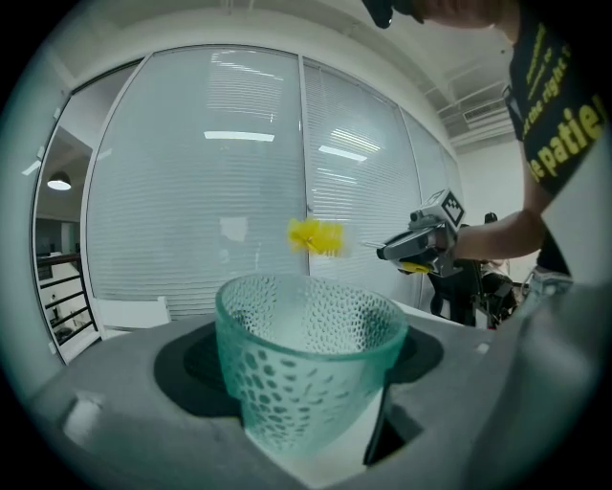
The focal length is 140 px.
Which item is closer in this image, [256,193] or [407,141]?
[256,193]

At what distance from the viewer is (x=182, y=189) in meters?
0.447

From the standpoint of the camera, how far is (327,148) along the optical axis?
0.698 metres

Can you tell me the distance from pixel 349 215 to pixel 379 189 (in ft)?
1.081

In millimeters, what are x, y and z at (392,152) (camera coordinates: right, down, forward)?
(674, -692, 930)

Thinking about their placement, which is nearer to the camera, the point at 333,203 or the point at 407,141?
the point at 333,203

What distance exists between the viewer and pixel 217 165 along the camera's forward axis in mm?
498

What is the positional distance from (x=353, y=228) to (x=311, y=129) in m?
0.583

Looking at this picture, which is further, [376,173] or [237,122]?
[376,173]

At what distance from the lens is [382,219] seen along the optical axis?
2.807 ft

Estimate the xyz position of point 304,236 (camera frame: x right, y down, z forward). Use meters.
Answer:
(-0.004, -0.006, 0.231)

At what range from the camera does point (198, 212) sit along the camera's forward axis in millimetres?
480

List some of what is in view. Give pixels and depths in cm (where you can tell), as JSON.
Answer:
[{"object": "cup", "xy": [309, 356]}, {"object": "bristles", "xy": [315, 235], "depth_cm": 22.8}]

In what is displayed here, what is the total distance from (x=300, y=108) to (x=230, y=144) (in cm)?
45.0

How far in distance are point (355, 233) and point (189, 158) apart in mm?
867

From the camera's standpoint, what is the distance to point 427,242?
0.660ft

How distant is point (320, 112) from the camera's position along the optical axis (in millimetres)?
683

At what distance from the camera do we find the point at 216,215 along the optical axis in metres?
0.509
